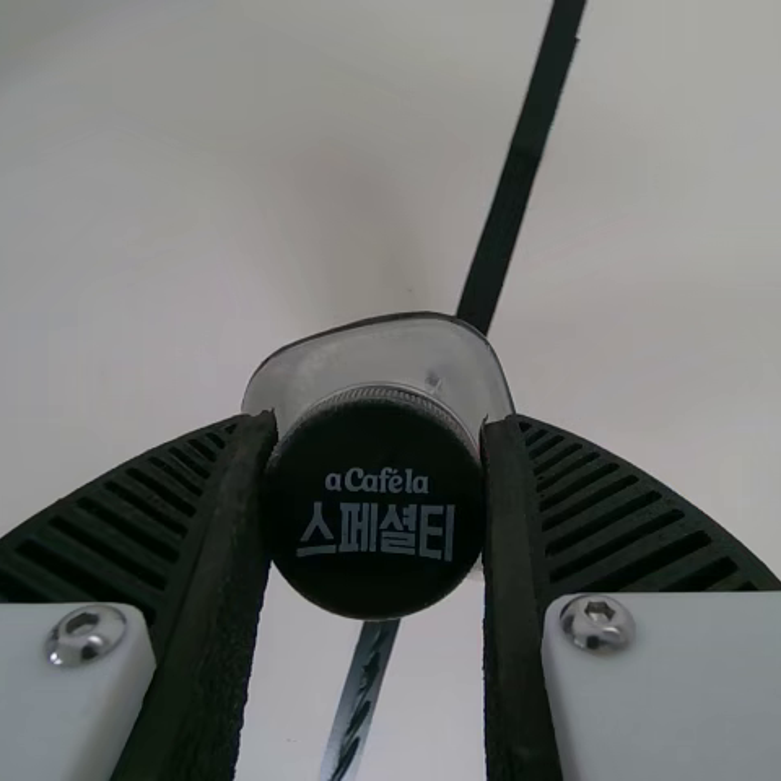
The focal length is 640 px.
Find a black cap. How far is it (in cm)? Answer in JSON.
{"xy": [371, 516], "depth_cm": 10.4}
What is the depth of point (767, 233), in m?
0.356
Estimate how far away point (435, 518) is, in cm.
10.4
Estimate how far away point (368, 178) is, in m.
0.336
